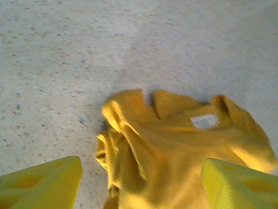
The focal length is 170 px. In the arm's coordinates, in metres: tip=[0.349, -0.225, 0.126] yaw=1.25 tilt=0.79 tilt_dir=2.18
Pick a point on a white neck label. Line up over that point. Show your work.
White neck label: at (204, 120)
Going straight down, the gripper lands at: (88, 145)
Error right in the picture ≈ 0.130 m
Error up in the picture ≈ 0.031 m
Picture right, in the arm's axes = (cos(yaw), sin(yaw)) = (cos(1.25), sin(1.25)) = (0.315, 0.949)
Picture up, in the arm's axes = (-sin(yaw), cos(yaw)) = (-0.949, 0.315)
Move = error right * picture right + error up * picture up = 0.130 * (0.315, 0.949) + 0.031 * (-0.949, 0.315) = (0.012, 0.133) m
Target = tip + move = (0.349, -0.225) + (0.012, 0.133) = (0.361, -0.092) m
Length of the move = sqrt(0.012^2 + 0.133^2) = 0.134 m
Lined up to begin with (within 0.02 m)? 0.134 >= 0.02, so no
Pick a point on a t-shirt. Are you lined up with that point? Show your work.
T-shirt: at (173, 143)
Going straight down, the gripper lands at: (88, 145)
Error right in the picture ≈ 0.063 m
Error up in the picture ≈ 0.006 m
Picture right, in the arm's axes = (cos(yaw), sin(yaw)) = (cos(1.25), sin(1.25)) = (0.315, 0.949)
Picture up, in the arm's axes = (-sin(yaw), cos(yaw)) = (-0.949, 0.315)
Move = error right * picture right + error up * picture up = 0.063 * (0.315, 0.949) + 0.006 * (-0.949, 0.315) = (0.014, 0.062) m
Target = tip + move = (0.349, -0.225) + (0.014, 0.062) = (0.363, -0.163) m
Length of the move = sqrt(0.014^2 + 0.062^2) = 0.064 m
Lined up (within 0.02 m)? 0.064 >= 0.02, so no
